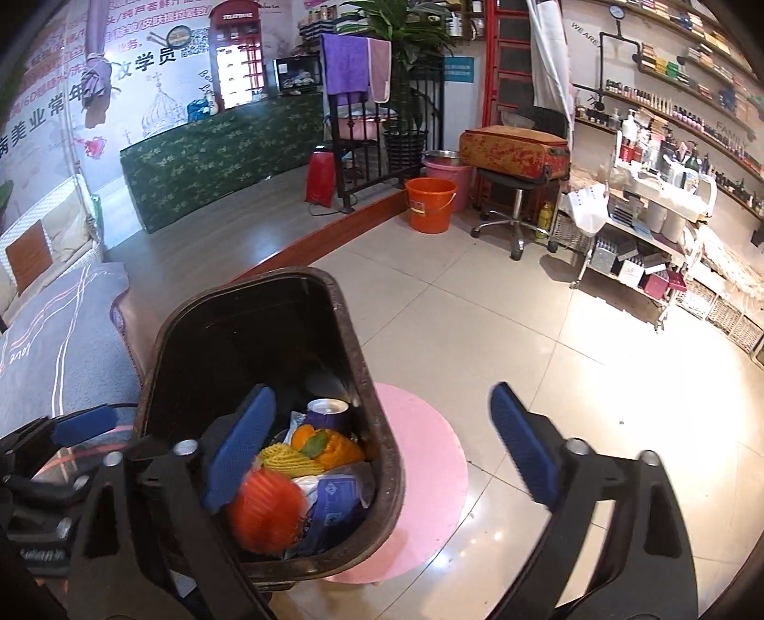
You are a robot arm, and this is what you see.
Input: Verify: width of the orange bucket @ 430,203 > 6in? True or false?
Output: true
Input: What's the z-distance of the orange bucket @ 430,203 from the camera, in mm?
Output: 1456mm
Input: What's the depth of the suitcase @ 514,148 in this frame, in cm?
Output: 106.1cm
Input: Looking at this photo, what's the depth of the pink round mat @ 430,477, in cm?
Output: 38.9cm
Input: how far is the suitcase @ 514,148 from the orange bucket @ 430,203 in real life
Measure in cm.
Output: 53.5cm
